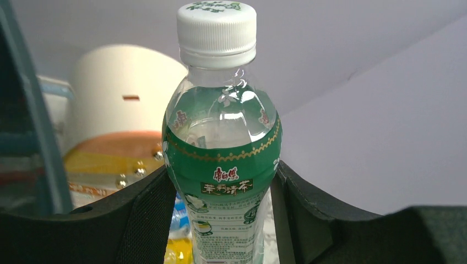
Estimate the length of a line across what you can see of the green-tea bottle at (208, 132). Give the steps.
Actual size ≈ 5.5 cm
Opposite edges: (163, 132), (281, 132)
Size in pixels = 281 - 163 = 118 px
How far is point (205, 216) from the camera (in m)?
0.124
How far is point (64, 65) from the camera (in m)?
0.489
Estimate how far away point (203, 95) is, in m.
0.105
